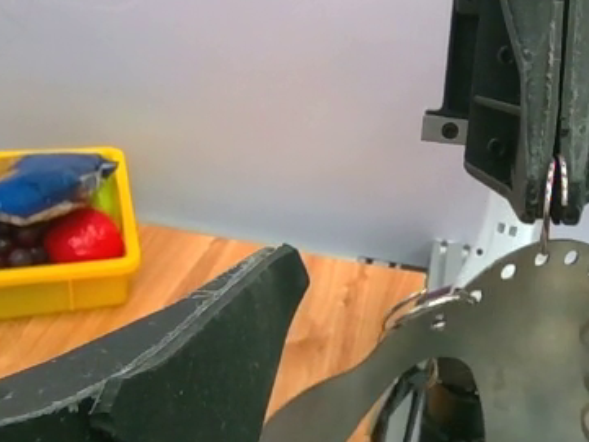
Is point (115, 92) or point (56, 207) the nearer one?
point (56, 207)
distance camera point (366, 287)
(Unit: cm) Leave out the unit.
83.1
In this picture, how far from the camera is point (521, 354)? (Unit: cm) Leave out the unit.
15.4
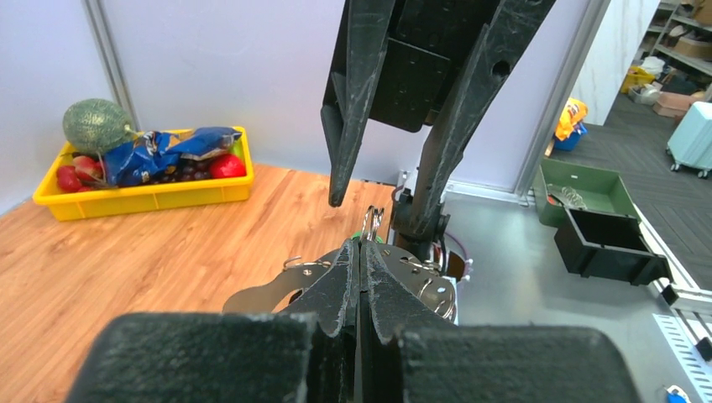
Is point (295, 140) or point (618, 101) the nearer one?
point (295, 140)
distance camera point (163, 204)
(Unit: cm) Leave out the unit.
70.6
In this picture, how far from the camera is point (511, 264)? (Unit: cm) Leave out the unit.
68.5
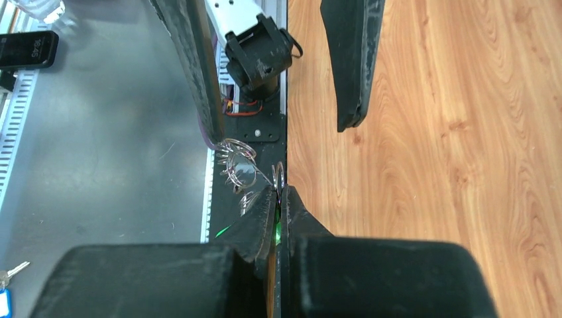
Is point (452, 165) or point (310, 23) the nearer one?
point (452, 165)
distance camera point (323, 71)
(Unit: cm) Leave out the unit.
50.6
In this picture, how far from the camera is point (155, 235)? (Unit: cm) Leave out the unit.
43.8
